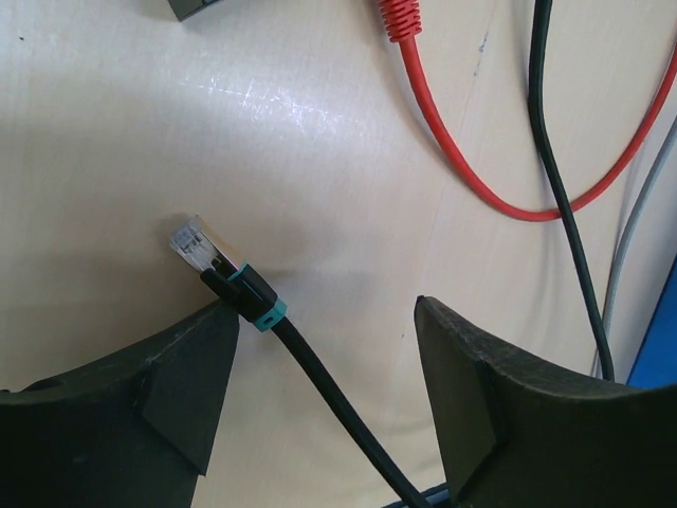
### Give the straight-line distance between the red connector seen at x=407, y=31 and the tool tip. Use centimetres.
My estimate: 10.1cm.

